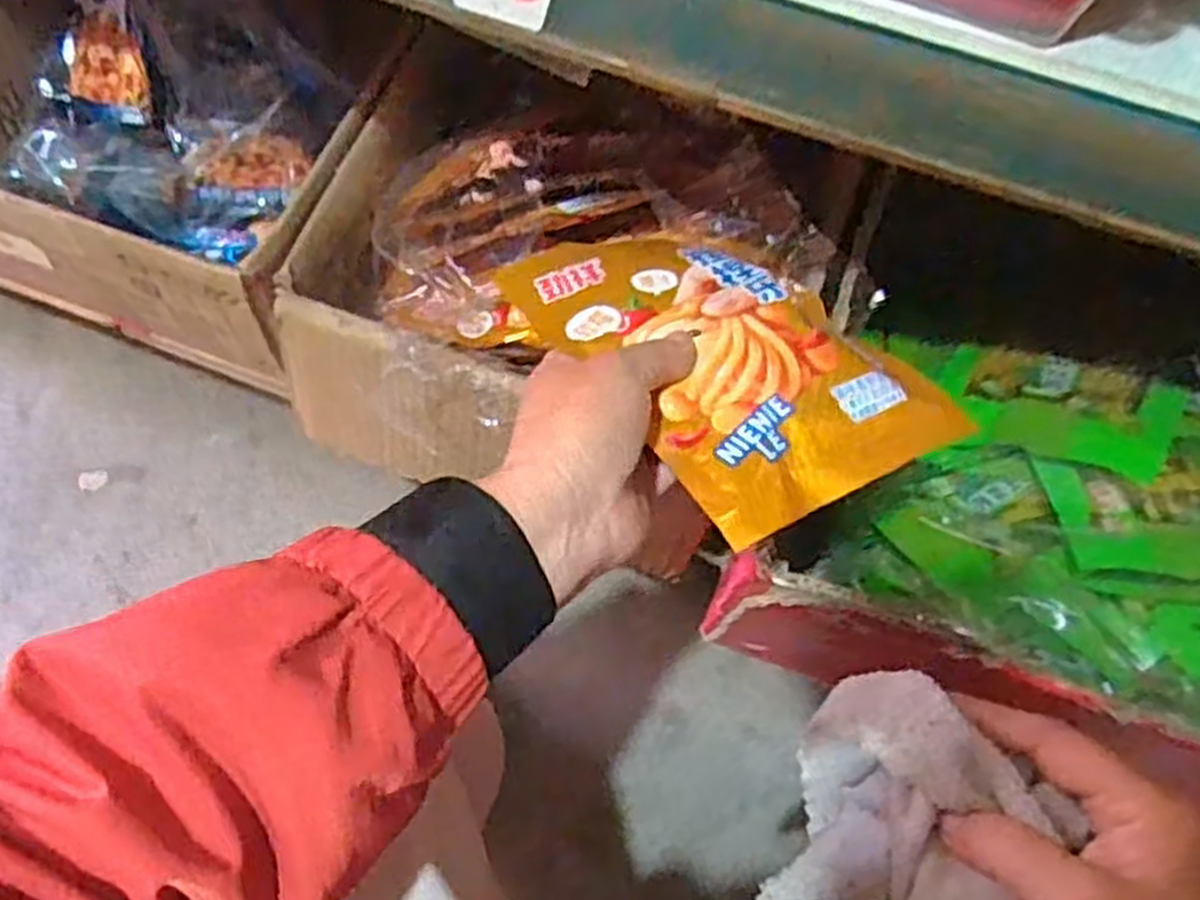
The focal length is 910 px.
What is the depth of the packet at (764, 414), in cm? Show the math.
Endpoints: (494, 278), (973, 427)
Physical span ≈ 20.7 cm
Span in the image = sqrt((973 - 494)^2 + (427 - 278)^2) = 502 px
Depth = focal length * physical span / span in the image = 910 * 20.7 / 502 = 37.5 cm
